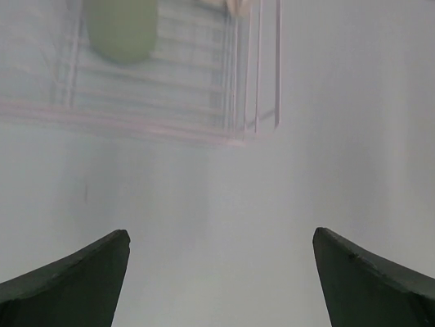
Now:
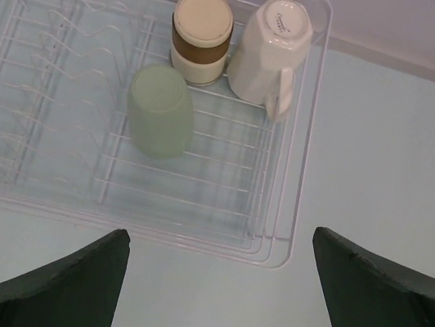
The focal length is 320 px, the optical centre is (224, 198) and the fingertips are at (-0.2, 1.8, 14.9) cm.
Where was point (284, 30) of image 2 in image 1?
out of view
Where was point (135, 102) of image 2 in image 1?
out of view
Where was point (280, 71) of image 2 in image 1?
out of view
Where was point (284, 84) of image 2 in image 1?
out of view
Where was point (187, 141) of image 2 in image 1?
[152, 42]
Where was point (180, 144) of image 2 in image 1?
[146, 39]
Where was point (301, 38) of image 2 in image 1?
out of view
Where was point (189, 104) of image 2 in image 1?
out of view
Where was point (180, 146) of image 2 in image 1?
[146, 42]
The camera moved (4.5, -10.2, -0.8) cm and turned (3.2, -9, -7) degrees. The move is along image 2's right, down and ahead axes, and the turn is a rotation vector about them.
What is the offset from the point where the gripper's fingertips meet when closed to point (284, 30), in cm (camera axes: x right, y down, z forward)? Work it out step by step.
In image 1: out of view, so can't triangulate
Depth by eye ≈ 32.6 cm
Right of the camera = (x - centre x) × depth / focal length = (284 - 224) × 32.6 / 320 = 6.1 cm
Down from the camera = (y - centre y) × depth / focal length = (30 - 198) × 32.6 / 320 = -17.1 cm
Offset = (right, down, depth) - fingertips = (6.1, -17.1, 32.6) - (-0.2, 1.8, 14.9) = (6.3, -18.9, 17.7) cm
Between the fingers? no
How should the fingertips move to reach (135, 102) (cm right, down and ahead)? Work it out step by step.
In image 1: out of view, so can't triangulate
Depth by eye ≈ 29.9 cm
Right of the camera = (x - centre x) × depth / focal length = (135 - 224) × 29.9 / 320 = -8.3 cm
Down from the camera = (y - centre y) × depth / focal length = (102 - 198) × 29.9 / 320 = -9.0 cm
Offset = (right, down, depth) - fingertips = (-8.3, -9.0, 29.9) - (-0.2, 1.8, 14.9) = (-8.1, -10.8, 15.0) cm
Between the fingers? no
